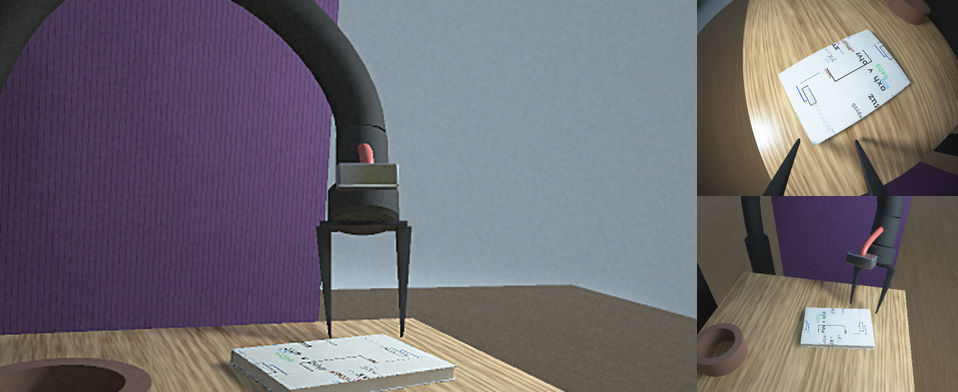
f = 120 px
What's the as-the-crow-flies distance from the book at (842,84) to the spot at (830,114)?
4.3 centimeters.
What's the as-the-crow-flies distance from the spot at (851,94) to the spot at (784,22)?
21.1 centimeters.
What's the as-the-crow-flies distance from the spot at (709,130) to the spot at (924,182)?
241.0 centimeters.
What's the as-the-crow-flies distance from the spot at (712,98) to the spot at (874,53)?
212.9 centimeters.
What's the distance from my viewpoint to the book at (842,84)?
15.6 centimeters.
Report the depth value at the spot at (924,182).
30.4 centimeters.
